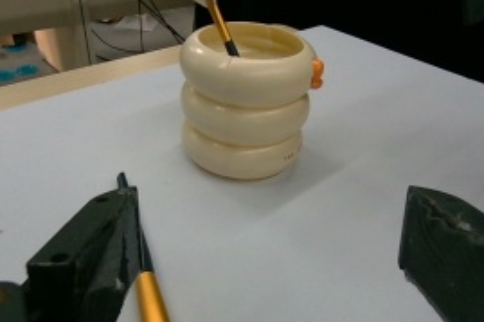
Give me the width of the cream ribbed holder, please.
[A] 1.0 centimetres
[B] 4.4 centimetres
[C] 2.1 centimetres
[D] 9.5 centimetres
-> [D] 9.5 centimetres
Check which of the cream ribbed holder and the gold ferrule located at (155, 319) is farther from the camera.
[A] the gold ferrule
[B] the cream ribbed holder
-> [B] the cream ribbed holder
